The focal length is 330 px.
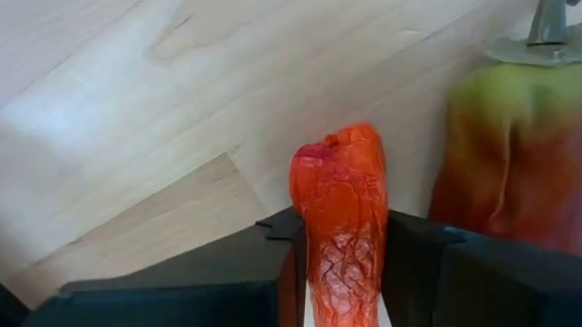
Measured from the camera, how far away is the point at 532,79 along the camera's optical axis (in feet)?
0.271

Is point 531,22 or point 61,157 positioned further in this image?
point 61,157

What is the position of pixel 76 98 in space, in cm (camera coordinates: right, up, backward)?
(-7.1, 2.1, -11.2)

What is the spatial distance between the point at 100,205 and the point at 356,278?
0.316 feet

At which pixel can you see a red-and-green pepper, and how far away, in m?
(535, 155), 0.083 m

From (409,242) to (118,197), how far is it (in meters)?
0.102

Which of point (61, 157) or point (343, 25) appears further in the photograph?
point (61, 157)

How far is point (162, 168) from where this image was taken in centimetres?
11.5

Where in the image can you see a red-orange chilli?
(340, 226)

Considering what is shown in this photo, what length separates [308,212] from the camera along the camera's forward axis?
0.087m

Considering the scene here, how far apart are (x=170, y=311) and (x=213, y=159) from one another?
0.248 ft

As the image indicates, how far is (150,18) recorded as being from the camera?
99mm

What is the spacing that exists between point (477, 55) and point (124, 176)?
118 mm

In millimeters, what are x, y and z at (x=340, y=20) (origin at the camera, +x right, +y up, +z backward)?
(13, 39, -90)

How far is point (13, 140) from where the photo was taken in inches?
4.81

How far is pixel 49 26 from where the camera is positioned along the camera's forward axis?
0.105m

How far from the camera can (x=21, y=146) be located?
12.3 centimetres

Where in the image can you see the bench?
(131, 93)

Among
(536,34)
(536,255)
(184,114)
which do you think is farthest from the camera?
(184,114)

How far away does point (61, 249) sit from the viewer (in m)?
0.136
